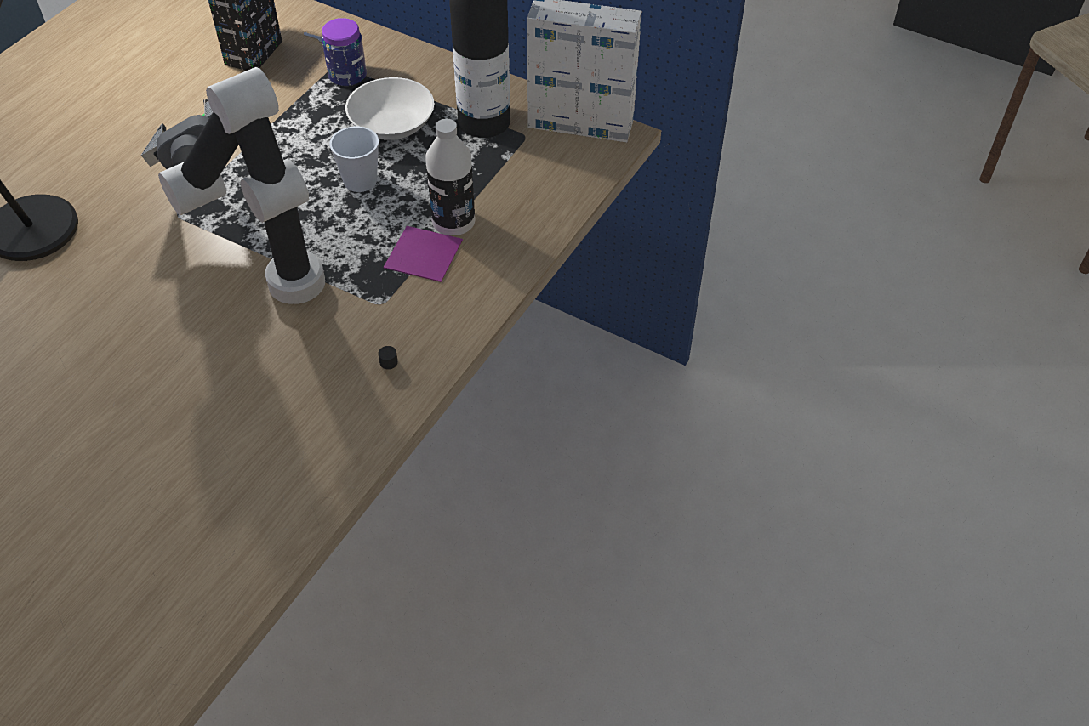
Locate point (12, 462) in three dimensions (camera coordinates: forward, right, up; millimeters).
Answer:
(1532, -694, -130)

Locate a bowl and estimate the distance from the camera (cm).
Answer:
(390,107), 197.7 cm

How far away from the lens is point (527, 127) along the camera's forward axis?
195.2cm

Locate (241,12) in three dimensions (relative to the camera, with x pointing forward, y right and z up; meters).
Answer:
(1.946, -0.502, 0.581)

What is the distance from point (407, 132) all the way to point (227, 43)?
38.8 cm

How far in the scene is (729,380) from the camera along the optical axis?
277.2 centimetres

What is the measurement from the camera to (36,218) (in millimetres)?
1791

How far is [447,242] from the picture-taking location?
1781 mm

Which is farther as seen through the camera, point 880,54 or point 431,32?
point 880,54

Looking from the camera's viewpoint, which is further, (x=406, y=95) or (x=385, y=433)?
(x=406, y=95)

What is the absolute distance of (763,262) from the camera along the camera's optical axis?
9.884 feet

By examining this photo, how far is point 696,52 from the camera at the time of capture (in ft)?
7.026

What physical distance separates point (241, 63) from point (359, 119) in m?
0.267

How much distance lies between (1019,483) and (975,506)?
0.126 m

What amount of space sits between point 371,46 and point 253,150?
0.642m

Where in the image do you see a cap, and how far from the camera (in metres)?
(388, 357), 1.617 metres

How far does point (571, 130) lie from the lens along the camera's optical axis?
1.936 metres

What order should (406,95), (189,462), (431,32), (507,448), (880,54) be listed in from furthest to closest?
(880,54), (507,448), (431,32), (406,95), (189,462)

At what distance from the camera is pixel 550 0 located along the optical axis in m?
1.813
